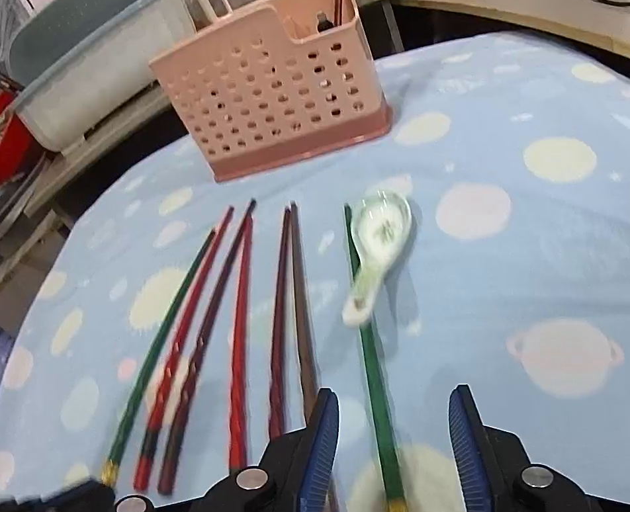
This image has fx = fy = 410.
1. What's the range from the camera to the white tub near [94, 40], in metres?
About 0.605 metres
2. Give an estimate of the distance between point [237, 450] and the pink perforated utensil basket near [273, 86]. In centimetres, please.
About 28.0 centimetres
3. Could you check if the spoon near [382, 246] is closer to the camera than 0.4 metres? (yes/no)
Yes
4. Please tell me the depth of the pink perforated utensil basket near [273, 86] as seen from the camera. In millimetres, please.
About 332 millimetres
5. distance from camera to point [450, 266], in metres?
About 0.216 metres
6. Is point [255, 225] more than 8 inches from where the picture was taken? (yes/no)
Yes
